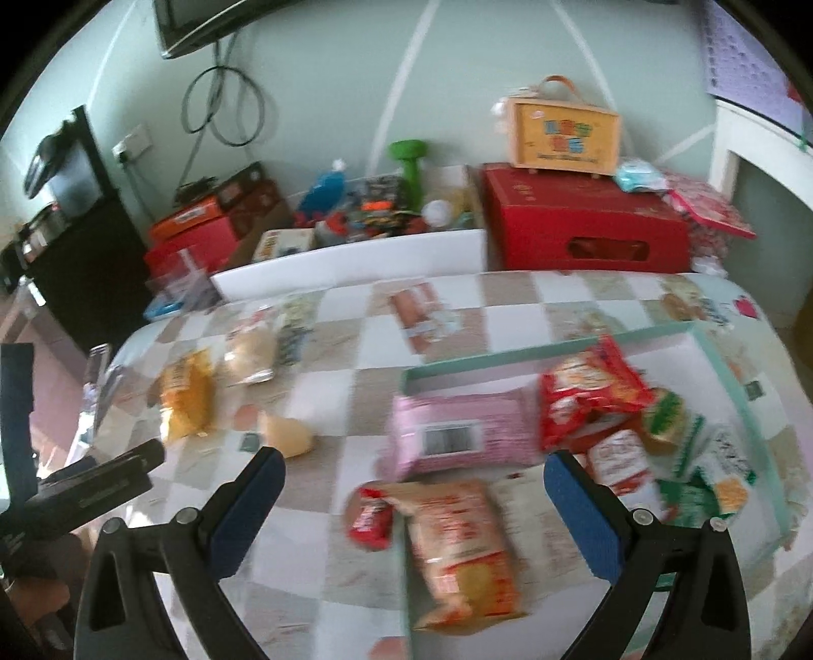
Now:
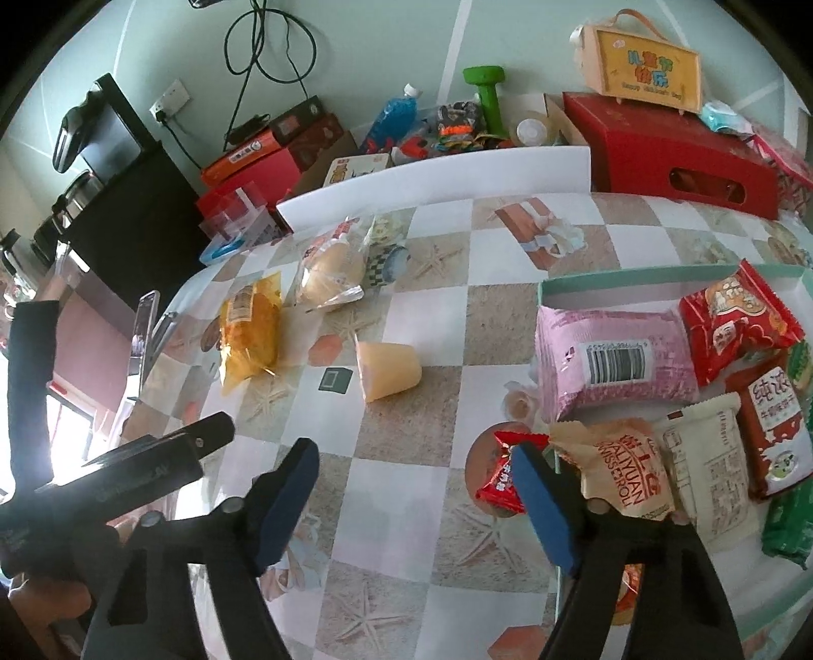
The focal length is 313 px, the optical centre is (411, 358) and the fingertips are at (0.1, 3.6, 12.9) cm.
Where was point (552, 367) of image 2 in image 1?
[397, 442]
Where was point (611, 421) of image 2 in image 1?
[453, 481]
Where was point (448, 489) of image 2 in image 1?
[329, 529]
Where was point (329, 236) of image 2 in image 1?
[248, 322]
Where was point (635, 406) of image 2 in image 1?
[478, 469]
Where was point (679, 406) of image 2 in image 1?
[521, 468]
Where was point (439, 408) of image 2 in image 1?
[325, 469]
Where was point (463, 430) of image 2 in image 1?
[341, 485]
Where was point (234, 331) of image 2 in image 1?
[174, 397]
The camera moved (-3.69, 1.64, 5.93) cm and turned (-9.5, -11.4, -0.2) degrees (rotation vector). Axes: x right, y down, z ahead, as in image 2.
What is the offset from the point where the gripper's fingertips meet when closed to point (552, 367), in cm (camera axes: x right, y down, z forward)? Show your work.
Same point in image 1: (397, 442)
Lens distortion: too large to triangulate
Depth by eye ≈ 14.0 cm
Right of the camera ≈ 6.7 cm
Down from the camera ≈ 0.4 cm
From the fingertips = (right, down, depth) - fingertips = (6.7, 0.4, 14.0) - (0.1, 3.6, 12.9) = (6.6, -3.2, 1.1) cm
Would the fingertips close on that exact spot? no
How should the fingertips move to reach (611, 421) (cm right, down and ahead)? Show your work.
Same point in image 1: (453, 481)
Lens distortion: too large to triangulate
Depth by eye ≈ 12.5 cm
Right of the camera ≈ 9.5 cm
Down from the camera ≈ 3.0 cm
From the fingertips = (right, down, depth) - fingertips = (9.5, 3.0, 12.5) - (0.1, 3.6, 12.9) = (9.4, -0.6, -0.4) cm
Would the fingertips close on that exact spot? no
